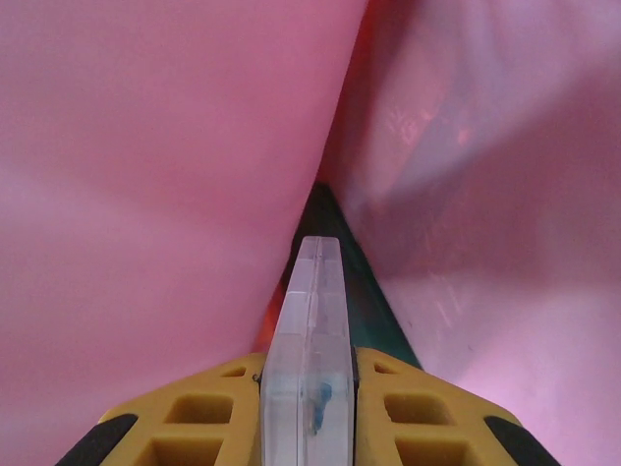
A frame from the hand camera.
Operator: Is pixel [601, 61] nearer to the camera than pixel [401, 109], or the other way round?
Robot: Pixel [601, 61] is nearer.
Operator: Is pixel [294, 438] nearer to the camera than pixel [574, 29], or the other way round?
Robot: Pixel [294, 438] is nearer.
Operator: How far from the camera would you say pixel [329, 427] is in mm?
Robot: Close to 65 millimeters.
Operator: I'm checking: pixel [293, 382] further than 200 millimeters from the camera? (yes/no)
Robot: no
Operator: At what distance from the camera does pixel [230, 408] appear in mm?
Robot: The depth is 71 millimeters.
